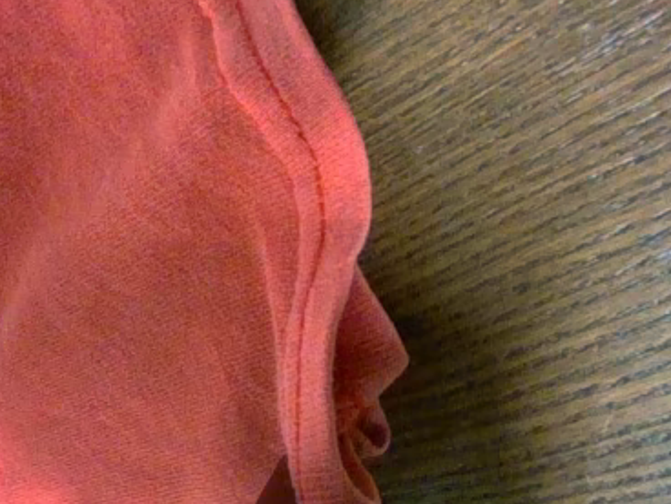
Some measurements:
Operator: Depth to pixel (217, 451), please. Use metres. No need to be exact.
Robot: 0.10 metres
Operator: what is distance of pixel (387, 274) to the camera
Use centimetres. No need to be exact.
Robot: 9 centimetres
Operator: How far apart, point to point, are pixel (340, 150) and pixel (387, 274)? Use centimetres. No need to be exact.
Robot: 2 centimetres
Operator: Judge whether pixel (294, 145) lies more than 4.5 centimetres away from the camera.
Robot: yes
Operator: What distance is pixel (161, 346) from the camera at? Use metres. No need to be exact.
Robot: 0.10 metres
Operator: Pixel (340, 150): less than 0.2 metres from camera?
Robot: yes
